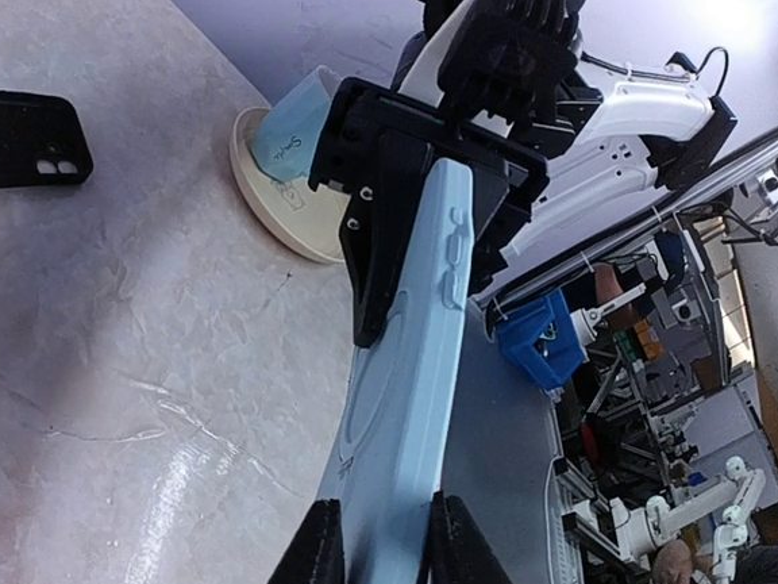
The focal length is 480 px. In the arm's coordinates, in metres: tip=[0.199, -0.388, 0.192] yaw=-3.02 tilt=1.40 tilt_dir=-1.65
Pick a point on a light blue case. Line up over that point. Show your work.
Light blue case: at (384, 468)
Spot straight below the gripper: (92, 573)
Gap right in the image ≈ -0.006 m (measured parallel to the ground, though from here the point appears right of the landing spot)
Gap up in the image ≈ 0.008 m
Image right, in the arm's axes = (cos(yaw), sin(yaw)) = (cos(-3.02), sin(-3.02)) = (-0.993, -0.121)
Image up, in the arm's axes = (-sin(yaw), cos(yaw)) = (0.121, -0.993)
Move = gap right · image right + gap up · image up = -0.006 · (-0.993, -0.121) + 0.008 · (0.121, -0.993) = (0.007, -0.007) m
New position = tip + move = (0.199, -0.388) + (0.007, -0.007) = (0.206, -0.395) m
Length of the move = √(0.007² + (-0.007)²) = 0.010 m
Lined up before the move (within 0.02 m)? 0.010 < 0.02, so yes
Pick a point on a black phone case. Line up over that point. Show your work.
Black phone case: at (8, 138)
Spot straight below the gripper: (92, 573)
Gap right in the image ≈ -0.167 m
Gap up in the image ≈ 0.203 m
Image right, in the arm's axes = (cos(yaw), sin(yaw)) = (cos(-3.02), sin(-3.02)) = (-0.993, -0.121)
Image up, in the arm's axes = (-sin(yaw), cos(yaw)) = (0.121, -0.993)
Move = gap right · image right + gap up · image up = -0.167 · (-0.993, -0.121) + 0.203 · (0.121, -0.993) = (0.190, -0.181) m
New position = tip + move = (0.199, -0.388) + (0.190, -0.181) = (0.389, -0.569) m
Length of the move = √(0.190² + (-0.181)²) = 0.262 m
Lined up before the move (within 0.02 m)? 0.262 ≥ 0.02, so no
